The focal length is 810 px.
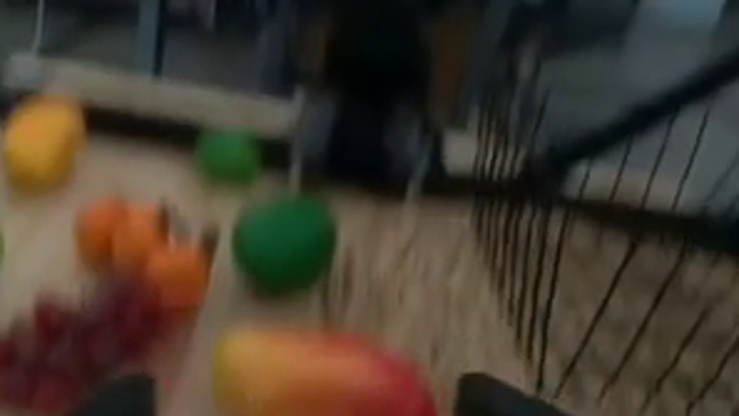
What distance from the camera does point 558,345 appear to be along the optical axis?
1.795 ft

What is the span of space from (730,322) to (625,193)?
21.6 centimetres

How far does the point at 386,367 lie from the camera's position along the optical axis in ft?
1.339

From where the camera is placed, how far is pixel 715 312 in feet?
2.104

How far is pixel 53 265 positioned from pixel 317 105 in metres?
0.361

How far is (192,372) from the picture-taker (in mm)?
456

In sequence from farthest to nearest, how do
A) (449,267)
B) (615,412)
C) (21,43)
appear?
1. (21,43)
2. (449,267)
3. (615,412)

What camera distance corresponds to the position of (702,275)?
2.301ft

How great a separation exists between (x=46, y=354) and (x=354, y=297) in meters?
0.222

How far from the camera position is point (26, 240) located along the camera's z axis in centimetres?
54.7

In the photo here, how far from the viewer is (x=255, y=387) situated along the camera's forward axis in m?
0.397

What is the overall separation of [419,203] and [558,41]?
11.253 ft

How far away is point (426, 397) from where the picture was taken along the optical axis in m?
0.414

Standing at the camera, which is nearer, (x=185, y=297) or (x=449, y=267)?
(x=185, y=297)

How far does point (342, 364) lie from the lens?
1.315 feet

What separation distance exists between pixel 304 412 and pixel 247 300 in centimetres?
15.7

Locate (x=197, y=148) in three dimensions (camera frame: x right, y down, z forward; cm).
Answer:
(-15.3, -5.3, 70.4)

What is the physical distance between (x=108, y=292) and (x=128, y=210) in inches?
4.16

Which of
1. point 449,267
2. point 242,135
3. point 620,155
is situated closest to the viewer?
point 449,267

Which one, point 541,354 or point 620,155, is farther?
point 620,155

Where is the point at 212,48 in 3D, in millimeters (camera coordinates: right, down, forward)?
(-772, -772, 3924)

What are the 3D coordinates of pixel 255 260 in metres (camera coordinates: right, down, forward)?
(-0.076, 0.034, 0.526)

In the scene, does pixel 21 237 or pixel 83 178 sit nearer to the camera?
pixel 21 237
